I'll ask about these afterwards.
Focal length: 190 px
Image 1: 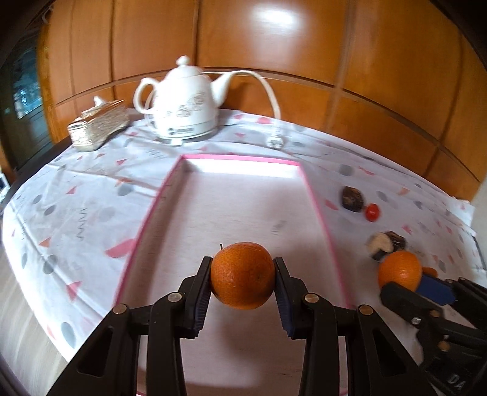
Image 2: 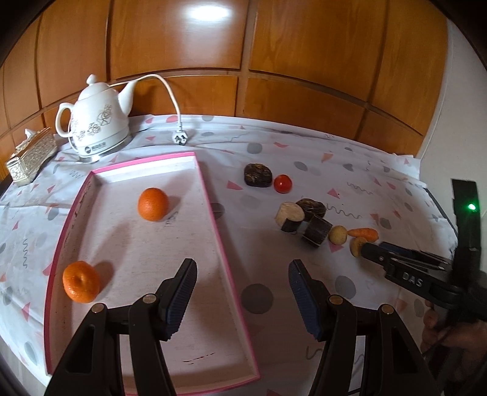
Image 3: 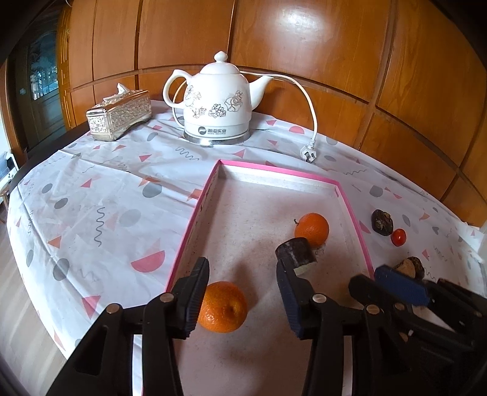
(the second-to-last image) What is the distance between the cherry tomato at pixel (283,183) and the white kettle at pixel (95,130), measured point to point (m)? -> 0.381 m
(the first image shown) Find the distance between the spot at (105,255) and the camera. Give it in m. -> 0.168 m
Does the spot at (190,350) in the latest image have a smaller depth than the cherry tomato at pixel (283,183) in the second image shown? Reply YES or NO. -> YES
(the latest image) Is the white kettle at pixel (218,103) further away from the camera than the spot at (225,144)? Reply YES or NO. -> NO
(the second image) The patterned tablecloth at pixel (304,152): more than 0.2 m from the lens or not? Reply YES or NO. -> YES
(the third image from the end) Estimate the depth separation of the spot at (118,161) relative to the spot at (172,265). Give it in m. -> 0.147 m
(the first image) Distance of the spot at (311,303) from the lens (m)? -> 0.072 m
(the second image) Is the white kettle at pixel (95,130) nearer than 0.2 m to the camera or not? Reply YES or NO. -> NO
